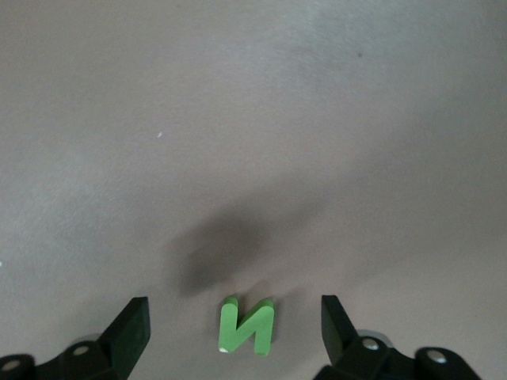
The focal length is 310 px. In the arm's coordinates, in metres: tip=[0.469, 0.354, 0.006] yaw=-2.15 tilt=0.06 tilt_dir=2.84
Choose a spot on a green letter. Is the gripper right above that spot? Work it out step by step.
Green letter: pixel (257, 321)
Spot straight below the gripper: (235, 290)
Error right in the picture ≈ 0.013 m
Error up in the picture ≈ -0.016 m
Picture right, in the arm's axes = (cos(yaw), sin(yaw)) = (cos(-2.15), sin(-2.15)) = (-0.547, -0.837)
Picture up, in the arm's axes = (-sin(yaw), cos(yaw)) = (0.837, -0.547)
Move = error right × picture right + error up × picture up = 0.013 × (-0.547, -0.837) + (-0.016) × (0.837, -0.547) = (-0.021, -0.002) m
Target = tip + move = (0.469, 0.354) + (-0.021, -0.002) = (0.448, 0.352) m
Length of the move = √((-0.021)² + (-0.002)²) = 0.021 m
Lined up (within 0.02 m)? 0.021 ≥ 0.02, so no
